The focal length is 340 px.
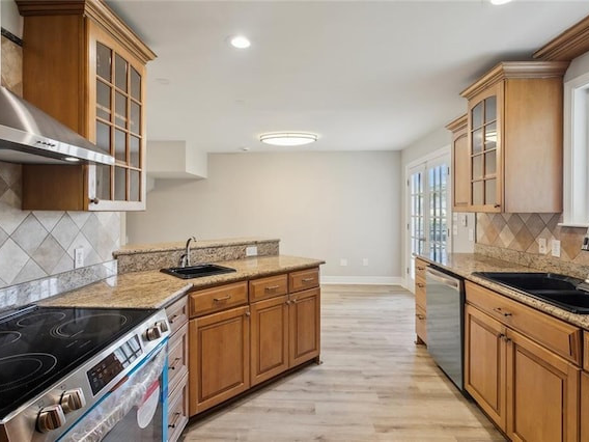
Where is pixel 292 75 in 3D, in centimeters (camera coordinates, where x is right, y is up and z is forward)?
(-1, 120, 278)

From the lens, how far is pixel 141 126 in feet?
7.33

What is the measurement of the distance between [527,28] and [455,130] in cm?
144

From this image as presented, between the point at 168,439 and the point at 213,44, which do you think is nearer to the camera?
the point at 168,439

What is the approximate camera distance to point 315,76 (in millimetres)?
2792

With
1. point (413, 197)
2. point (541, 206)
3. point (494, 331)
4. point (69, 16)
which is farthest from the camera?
point (413, 197)

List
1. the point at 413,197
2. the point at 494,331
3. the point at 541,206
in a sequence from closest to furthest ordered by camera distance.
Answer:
1. the point at 494,331
2. the point at 541,206
3. the point at 413,197

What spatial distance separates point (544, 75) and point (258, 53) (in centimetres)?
203

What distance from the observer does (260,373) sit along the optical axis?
2.54 m

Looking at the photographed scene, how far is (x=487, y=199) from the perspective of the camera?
106 inches

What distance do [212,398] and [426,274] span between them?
211cm

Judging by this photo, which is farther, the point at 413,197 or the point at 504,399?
the point at 413,197

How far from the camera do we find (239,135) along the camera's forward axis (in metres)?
4.97

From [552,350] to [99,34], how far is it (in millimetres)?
2733

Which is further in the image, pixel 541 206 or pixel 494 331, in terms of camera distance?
pixel 541 206

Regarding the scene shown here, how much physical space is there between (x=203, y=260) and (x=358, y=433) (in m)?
1.72

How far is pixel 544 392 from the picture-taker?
162 centimetres

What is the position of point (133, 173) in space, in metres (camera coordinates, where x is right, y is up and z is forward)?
(-1.03, 0.30, 2.15)

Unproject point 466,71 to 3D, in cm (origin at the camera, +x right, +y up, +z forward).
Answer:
(137, 120, 270)

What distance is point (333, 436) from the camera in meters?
2.10

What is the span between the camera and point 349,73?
273cm

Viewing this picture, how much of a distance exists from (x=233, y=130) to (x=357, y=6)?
3037 mm

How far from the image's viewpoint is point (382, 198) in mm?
6299
